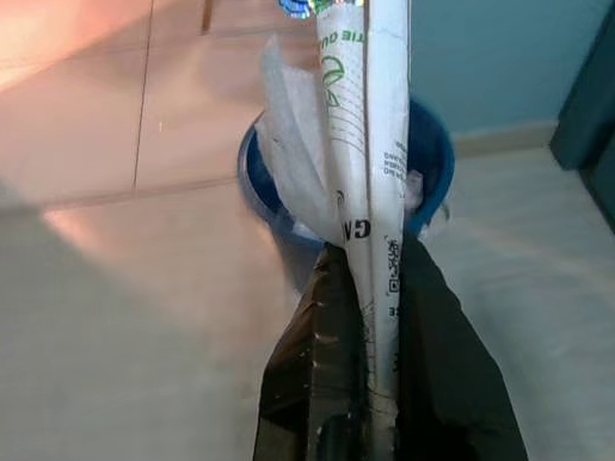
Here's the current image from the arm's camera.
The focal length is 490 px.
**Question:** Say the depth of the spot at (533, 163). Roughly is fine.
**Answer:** ~976 mm

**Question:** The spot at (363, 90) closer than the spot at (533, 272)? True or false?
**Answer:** true

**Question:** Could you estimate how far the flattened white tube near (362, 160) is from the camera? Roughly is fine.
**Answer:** ~81 mm

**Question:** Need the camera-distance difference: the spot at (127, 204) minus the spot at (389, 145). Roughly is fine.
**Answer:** ~891 mm

